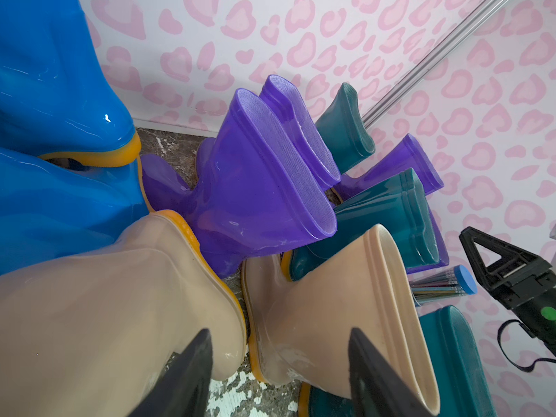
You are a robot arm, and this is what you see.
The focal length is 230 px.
* **the spot at (303, 284) distance to camera (mm):** 332
* **farther one between the spot at (315, 28) and the spot at (485, 211):** spot at (485, 211)
* **depth order the standing beige boot at (332, 307) vs the spot at (60, 348) - farther:** standing beige boot at (332, 307)
* **the spot at (203, 190) or the spot at (206, 140) farther away:** spot at (206, 140)
* **the spot at (489, 284) observed depth (mm):** 313
* **the standing beige boot at (332, 307) to the spot at (203, 190) straight line (mm):** 210
* **measured distance the spot at (206, 140) to the spot at (60, 348) (mm):** 429
